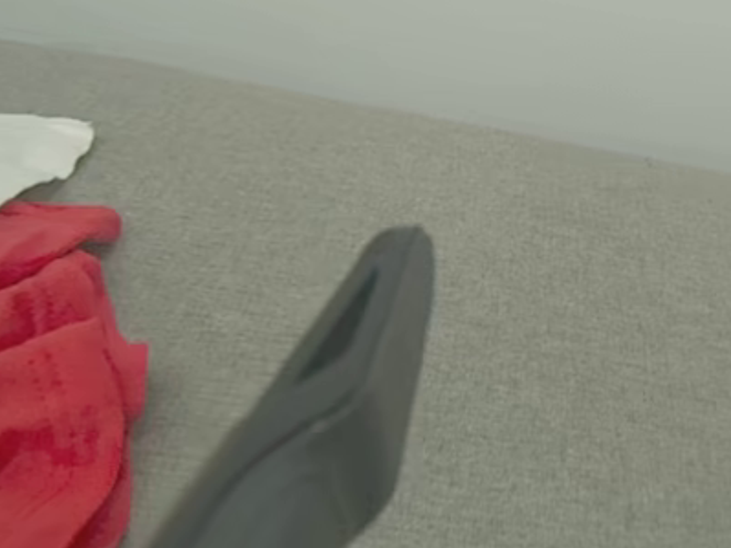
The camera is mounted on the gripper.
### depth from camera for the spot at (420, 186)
41.4 centimetres.

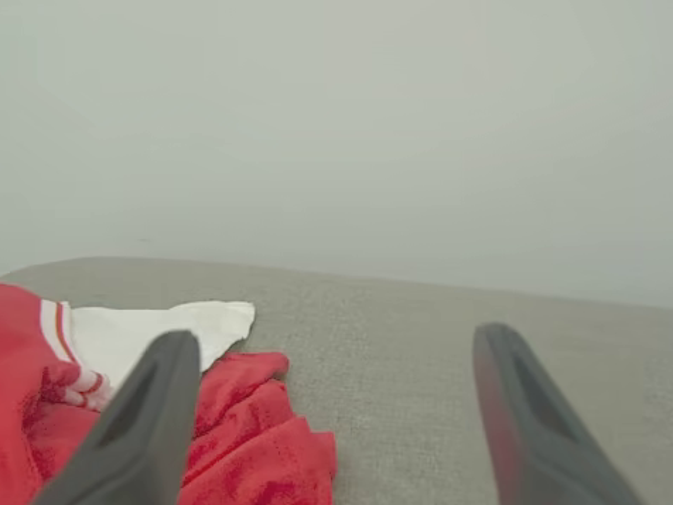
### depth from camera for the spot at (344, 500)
29.3 centimetres.

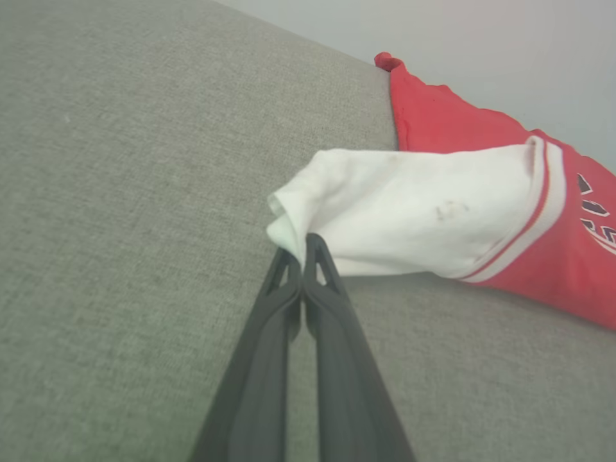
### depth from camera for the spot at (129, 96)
19.5 centimetres.

